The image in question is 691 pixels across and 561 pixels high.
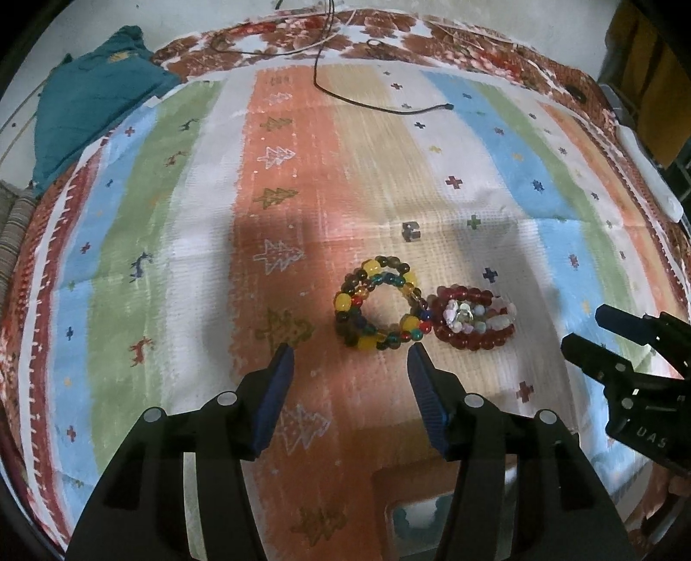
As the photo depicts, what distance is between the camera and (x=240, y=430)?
65 mm

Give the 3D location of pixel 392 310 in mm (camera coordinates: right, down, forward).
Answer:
(34, 20, 208)

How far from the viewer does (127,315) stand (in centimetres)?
18.4

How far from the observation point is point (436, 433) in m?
0.072

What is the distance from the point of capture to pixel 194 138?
27.6 centimetres

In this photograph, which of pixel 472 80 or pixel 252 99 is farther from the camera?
pixel 472 80

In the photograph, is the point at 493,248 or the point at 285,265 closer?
the point at 285,265

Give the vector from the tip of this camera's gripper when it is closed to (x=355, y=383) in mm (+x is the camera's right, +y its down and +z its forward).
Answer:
(4, 36, 51)

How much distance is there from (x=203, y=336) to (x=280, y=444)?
10.1cm

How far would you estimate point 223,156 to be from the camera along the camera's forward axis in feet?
0.859

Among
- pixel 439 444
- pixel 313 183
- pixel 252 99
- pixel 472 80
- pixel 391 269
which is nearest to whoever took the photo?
pixel 439 444

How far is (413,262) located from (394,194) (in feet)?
0.251

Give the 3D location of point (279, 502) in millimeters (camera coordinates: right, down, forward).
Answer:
(-50, 154, 136)

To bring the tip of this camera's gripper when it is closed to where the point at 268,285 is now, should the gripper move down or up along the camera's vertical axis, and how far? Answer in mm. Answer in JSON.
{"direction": "up", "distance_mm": 35}

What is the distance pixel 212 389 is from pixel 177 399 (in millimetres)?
36

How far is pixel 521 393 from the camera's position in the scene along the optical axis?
0.184m

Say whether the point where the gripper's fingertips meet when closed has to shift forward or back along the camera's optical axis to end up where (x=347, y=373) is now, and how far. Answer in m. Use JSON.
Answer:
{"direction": "forward", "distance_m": 0.053}

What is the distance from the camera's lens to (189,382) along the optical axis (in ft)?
0.554

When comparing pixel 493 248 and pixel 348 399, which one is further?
pixel 493 248

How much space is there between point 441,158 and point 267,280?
24.3 centimetres

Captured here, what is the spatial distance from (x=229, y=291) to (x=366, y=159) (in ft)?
0.653

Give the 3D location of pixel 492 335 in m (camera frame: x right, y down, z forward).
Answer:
(0.122, 0.043, 0.203)

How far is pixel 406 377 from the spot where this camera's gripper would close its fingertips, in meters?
0.079

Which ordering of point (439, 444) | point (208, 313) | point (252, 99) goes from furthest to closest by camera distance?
1. point (252, 99)
2. point (208, 313)
3. point (439, 444)

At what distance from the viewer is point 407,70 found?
38.8cm

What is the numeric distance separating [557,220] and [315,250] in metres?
0.301

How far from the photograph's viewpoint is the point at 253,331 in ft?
0.620
